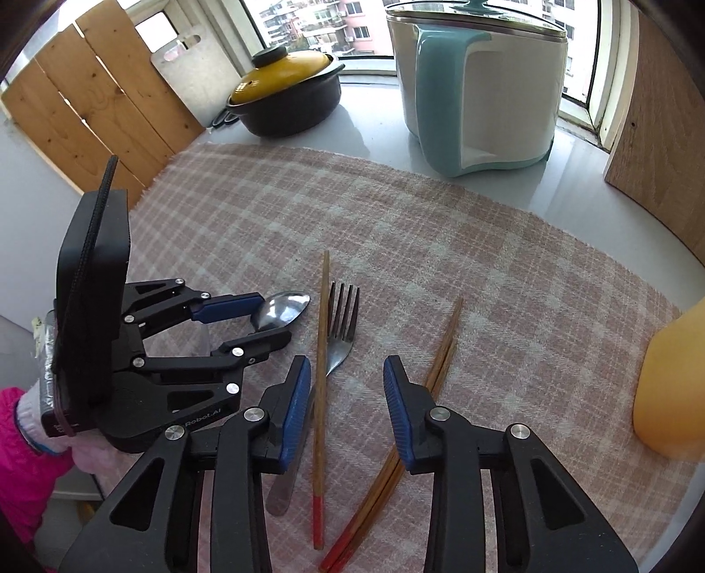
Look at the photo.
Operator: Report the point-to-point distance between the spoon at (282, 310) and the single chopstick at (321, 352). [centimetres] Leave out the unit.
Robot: 4.8
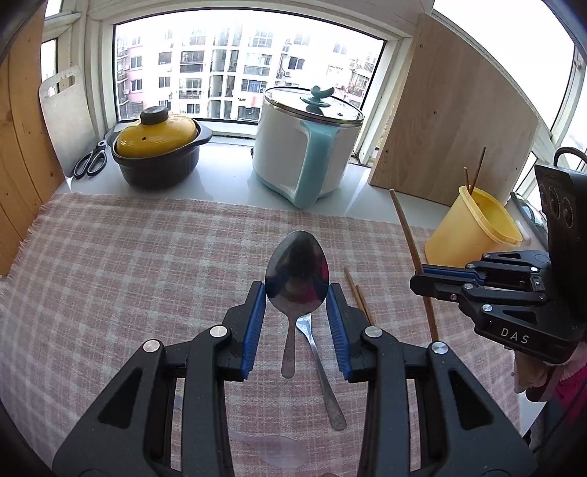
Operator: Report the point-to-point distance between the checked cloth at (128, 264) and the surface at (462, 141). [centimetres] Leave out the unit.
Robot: 67.3
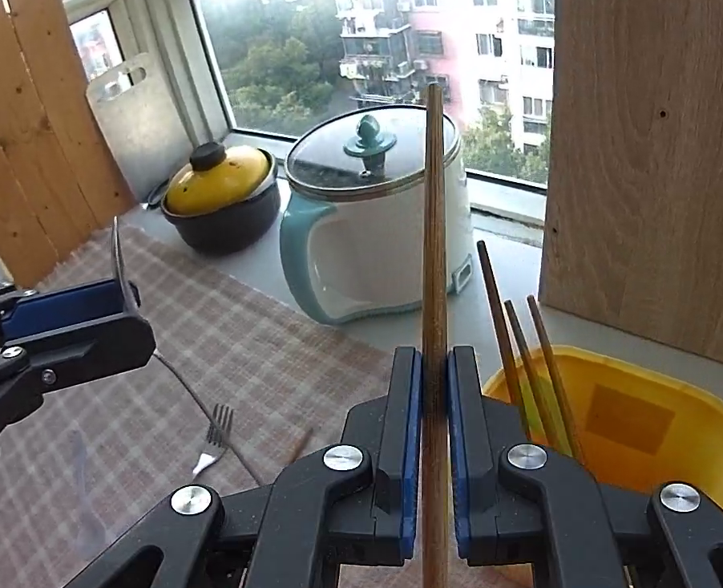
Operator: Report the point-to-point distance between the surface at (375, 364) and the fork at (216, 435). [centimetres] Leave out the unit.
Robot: 16.3
